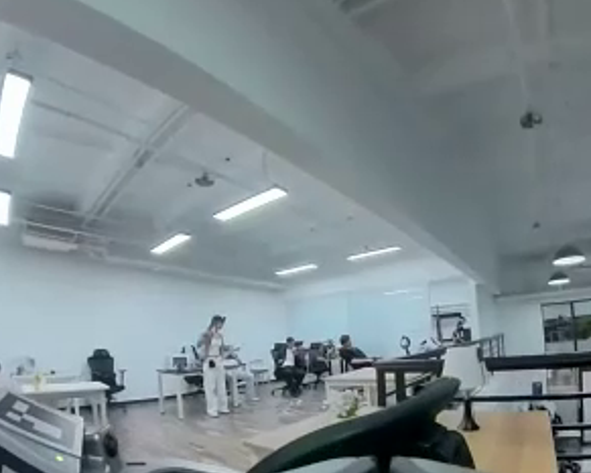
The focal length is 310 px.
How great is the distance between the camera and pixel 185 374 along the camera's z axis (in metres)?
4.67

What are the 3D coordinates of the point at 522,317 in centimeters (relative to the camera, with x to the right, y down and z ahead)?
(417.0, 140.6, 446.1)

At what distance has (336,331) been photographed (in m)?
5.66

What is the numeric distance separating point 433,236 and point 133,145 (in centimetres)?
342.2

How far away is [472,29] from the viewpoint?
198.6cm

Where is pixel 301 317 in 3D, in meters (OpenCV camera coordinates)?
(0.082, 1.620, 6.092)

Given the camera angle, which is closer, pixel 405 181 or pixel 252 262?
pixel 405 181

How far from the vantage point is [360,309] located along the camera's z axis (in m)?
5.61

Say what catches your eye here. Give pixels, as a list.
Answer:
- backrest (350, 435)

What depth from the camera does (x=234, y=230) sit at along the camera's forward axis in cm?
632.6

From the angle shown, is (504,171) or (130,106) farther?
(504,171)

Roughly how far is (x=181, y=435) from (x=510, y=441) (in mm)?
3995

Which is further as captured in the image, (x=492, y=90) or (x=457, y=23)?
(x=492, y=90)

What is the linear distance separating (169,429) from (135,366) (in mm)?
2227

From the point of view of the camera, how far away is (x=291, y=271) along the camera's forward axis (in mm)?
6573

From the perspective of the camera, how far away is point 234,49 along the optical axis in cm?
126.0

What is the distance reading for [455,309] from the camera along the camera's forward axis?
4.76 m

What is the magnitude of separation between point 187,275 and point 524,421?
6.65m
